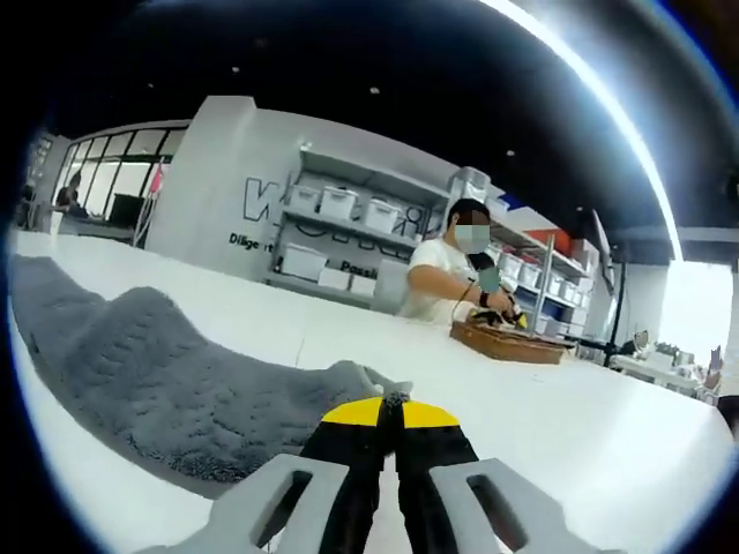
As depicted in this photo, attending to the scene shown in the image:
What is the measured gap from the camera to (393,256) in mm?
2732

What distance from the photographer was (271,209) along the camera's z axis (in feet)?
7.720

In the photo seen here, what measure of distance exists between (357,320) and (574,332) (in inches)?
169.69

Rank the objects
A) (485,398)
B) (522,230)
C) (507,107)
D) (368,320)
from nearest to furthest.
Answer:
1. (485,398)
2. (368,320)
3. (507,107)
4. (522,230)

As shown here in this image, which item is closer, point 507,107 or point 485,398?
point 485,398

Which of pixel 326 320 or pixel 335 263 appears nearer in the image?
pixel 326 320

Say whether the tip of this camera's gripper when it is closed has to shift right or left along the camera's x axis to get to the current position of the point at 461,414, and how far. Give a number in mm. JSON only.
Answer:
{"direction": "right", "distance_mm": 79}

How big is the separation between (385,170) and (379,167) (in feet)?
0.184

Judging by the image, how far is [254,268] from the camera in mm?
2366

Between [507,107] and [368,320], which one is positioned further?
[507,107]

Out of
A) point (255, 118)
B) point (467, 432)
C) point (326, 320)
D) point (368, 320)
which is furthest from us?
point (255, 118)

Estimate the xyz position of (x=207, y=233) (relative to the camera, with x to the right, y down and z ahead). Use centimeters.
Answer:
(-193.0, -59.7, 214.9)

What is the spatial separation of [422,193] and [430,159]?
2.816 feet

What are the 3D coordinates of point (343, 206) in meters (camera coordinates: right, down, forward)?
(-0.316, -0.667, 1.904)

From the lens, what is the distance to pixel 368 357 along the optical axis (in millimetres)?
386

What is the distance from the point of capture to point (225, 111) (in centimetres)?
190.8

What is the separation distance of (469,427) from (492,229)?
2.824m

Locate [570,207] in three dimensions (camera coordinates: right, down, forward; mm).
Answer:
(2985, -1278, 2869)

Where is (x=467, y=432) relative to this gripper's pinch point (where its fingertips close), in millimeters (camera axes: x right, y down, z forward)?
(73, 89, 76)

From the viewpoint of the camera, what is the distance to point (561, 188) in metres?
2.577

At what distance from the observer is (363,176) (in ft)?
7.268

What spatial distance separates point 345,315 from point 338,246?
1962mm

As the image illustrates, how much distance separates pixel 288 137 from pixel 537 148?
2902 millimetres

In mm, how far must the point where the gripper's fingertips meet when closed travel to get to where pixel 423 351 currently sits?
399

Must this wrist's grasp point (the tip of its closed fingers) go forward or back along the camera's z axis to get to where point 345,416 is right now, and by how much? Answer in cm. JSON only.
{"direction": "back", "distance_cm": 3.5}

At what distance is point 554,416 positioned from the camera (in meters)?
0.250

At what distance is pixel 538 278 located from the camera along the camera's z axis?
265.8cm
